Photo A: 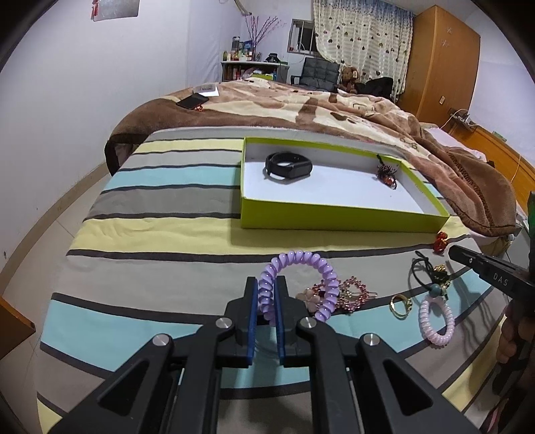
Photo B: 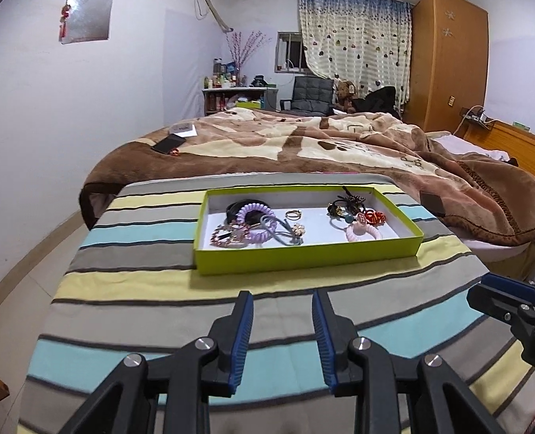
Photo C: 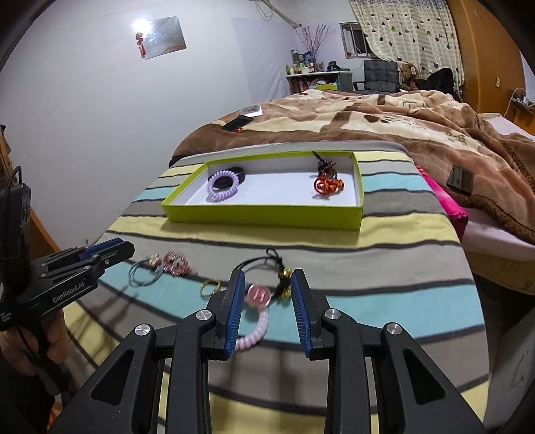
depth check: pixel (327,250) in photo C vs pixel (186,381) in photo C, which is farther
pixel (327,250) in photo C

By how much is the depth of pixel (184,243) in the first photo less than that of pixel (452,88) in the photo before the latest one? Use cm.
116.9

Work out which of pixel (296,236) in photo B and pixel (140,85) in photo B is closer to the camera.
pixel (296,236) in photo B

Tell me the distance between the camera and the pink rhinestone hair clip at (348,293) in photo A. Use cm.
14.3

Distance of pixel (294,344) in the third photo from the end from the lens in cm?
6.6

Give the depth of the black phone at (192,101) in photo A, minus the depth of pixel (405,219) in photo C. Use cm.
48.5

